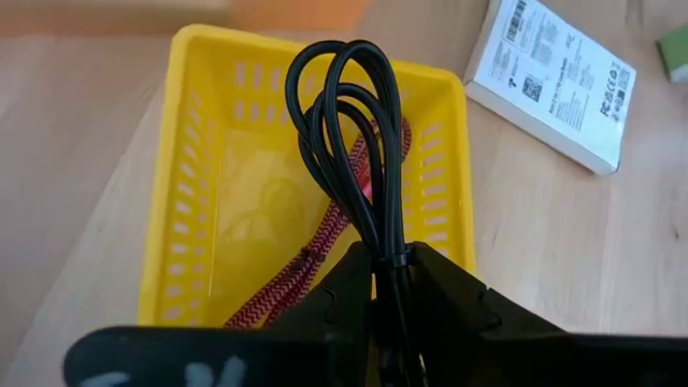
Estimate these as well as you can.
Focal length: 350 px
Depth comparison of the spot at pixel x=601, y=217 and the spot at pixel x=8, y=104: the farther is the spot at pixel x=601, y=217.
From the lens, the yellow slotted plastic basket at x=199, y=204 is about 5.5 in away.
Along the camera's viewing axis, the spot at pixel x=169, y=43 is 6.9 in out.
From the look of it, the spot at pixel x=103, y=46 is 6.5 in from the camera.
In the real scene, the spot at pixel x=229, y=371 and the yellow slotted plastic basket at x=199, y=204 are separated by 4.5 in, point to point.
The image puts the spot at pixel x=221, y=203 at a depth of 6.4 in.
